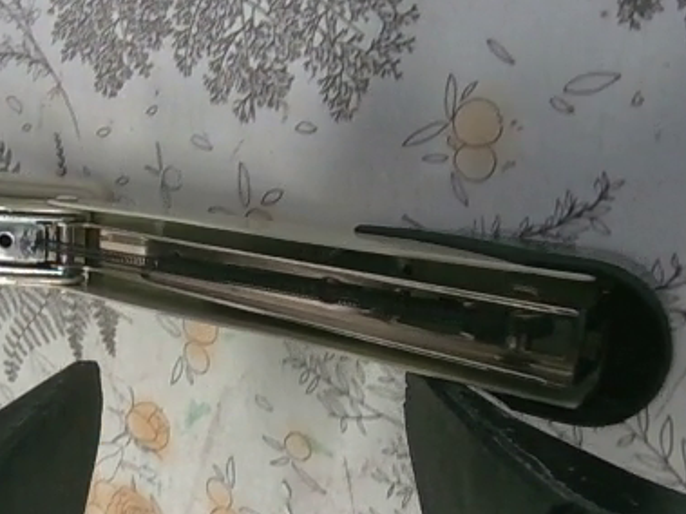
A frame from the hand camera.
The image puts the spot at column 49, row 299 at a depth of 9 in.
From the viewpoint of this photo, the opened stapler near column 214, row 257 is 6 in away.
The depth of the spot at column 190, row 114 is 7 in.
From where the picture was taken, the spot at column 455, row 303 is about 5 in away.
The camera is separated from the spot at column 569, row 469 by 4 in.
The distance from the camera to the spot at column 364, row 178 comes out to 6 in.
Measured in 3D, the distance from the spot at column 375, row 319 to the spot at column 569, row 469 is 2 in.
